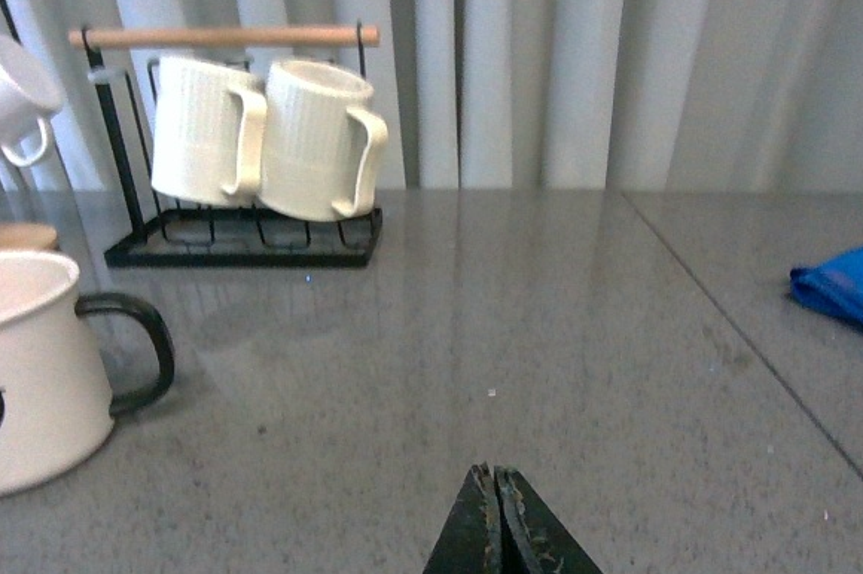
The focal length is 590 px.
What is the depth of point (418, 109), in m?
0.693
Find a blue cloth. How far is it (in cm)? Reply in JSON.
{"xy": [854, 286], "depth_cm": 39.3}
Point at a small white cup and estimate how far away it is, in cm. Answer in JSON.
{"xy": [212, 107], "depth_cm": 42.3}
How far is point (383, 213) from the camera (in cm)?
62.7
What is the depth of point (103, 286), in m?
0.474
